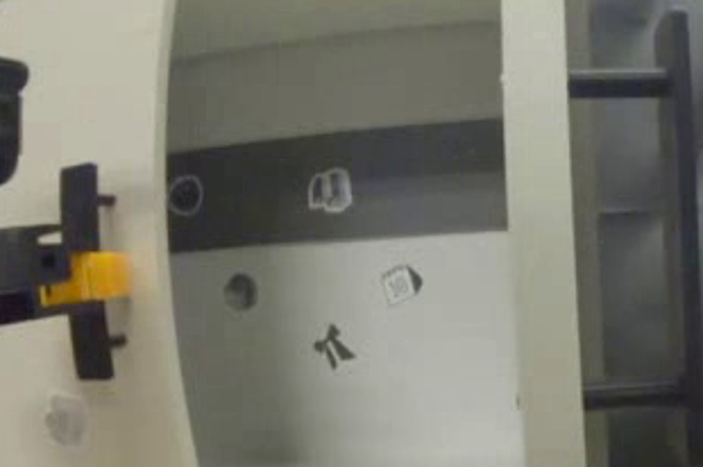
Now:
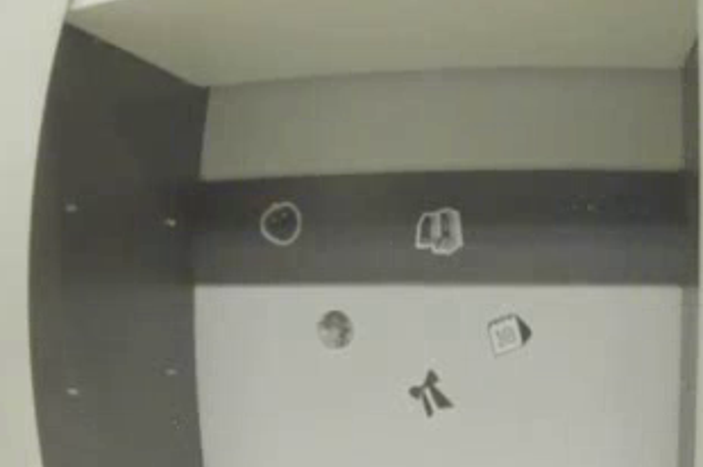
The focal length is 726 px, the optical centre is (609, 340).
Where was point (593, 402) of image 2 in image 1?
[483, 346]
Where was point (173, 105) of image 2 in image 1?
hidden
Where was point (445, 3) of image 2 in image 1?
out of view
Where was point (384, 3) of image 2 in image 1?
out of view
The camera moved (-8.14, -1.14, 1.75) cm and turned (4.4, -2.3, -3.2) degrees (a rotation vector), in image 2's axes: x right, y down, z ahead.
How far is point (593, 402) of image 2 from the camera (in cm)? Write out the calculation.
In image 1: (483, 346)
Lens distortion: too large to triangulate
Estimated depth ≈ 69.2 cm
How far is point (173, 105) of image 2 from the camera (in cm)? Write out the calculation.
In image 1: hidden, so can't triangulate
Estimated depth ≈ 57.9 cm
